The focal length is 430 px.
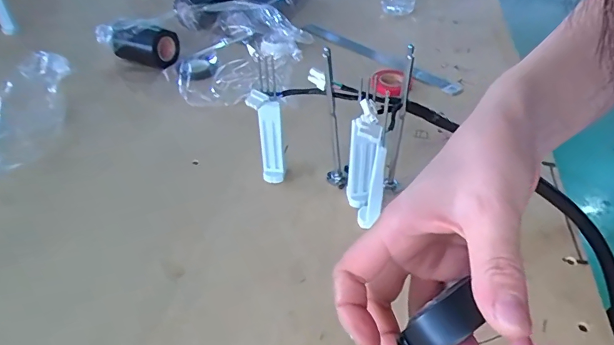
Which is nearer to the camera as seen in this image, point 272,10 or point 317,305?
point 317,305

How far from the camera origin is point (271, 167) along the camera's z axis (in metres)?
0.46

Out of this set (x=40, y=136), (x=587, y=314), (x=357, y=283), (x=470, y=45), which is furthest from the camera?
(x=470, y=45)

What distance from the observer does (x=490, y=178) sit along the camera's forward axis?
0.20 metres

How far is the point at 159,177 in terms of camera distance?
48.4 centimetres

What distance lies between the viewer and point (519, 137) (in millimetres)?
215

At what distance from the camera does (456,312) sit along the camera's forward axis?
0.19 metres

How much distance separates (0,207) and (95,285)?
6.14 inches

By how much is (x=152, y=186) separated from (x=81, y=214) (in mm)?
78

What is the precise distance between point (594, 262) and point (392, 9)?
24.08 inches

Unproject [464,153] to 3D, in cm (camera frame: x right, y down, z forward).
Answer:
(8.0, -1.0, 21.7)

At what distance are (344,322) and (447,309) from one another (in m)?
0.05

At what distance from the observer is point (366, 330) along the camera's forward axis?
21.4 cm

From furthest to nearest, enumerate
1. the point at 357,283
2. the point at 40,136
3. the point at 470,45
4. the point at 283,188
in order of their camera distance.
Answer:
the point at 470,45 → the point at 40,136 → the point at 283,188 → the point at 357,283

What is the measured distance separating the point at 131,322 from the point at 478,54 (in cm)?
62.4

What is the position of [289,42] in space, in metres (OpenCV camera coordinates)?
(-0.023, -0.166, 0.541)

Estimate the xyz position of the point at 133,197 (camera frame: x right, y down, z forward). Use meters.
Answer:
(-0.190, 0.028, 0.466)

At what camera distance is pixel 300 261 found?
385mm

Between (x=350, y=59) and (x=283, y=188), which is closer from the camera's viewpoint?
(x=283, y=188)

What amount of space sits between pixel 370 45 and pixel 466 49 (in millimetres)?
164

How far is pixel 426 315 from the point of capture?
0.19 m

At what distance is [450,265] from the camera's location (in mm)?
244

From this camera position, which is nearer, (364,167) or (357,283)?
(357,283)
